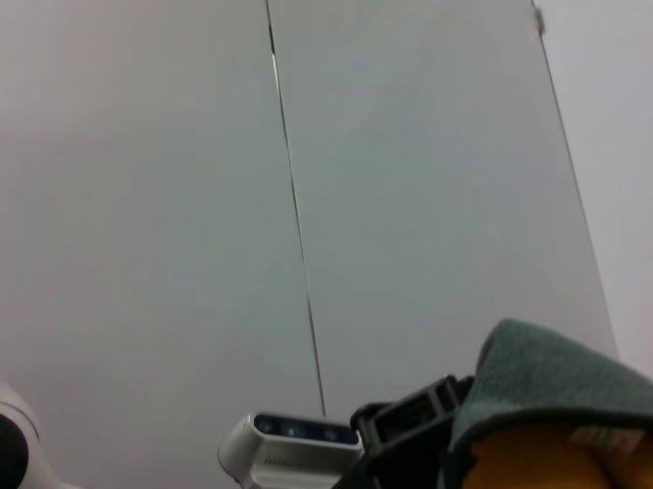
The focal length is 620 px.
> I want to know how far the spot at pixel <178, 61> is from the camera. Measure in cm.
76.9 centimeters.
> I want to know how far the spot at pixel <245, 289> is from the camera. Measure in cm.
70.8 centimeters.
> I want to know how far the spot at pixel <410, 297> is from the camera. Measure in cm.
75.1 centimeters.
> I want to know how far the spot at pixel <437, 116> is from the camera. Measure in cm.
83.2 centimeters.
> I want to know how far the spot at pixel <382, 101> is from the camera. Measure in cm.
81.9 centimeters.
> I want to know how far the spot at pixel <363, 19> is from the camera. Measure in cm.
84.9 centimeters.
